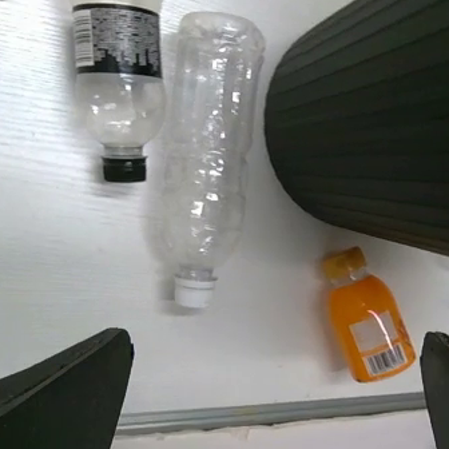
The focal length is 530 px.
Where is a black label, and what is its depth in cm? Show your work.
Pixel: (118, 40)
Opposite edges: (75, 40), (159, 40)
Apparent size = 159 - 75 = 84 px
True size ≈ 5.3 cm
Depth = focal length × true size / apparent size = 530 × 5.3 / 84 = 33.4 cm
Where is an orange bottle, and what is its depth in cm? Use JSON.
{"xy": [366, 329], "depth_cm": 46.0}
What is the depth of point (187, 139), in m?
0.382
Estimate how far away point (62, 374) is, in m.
0.108
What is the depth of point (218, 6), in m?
0.409
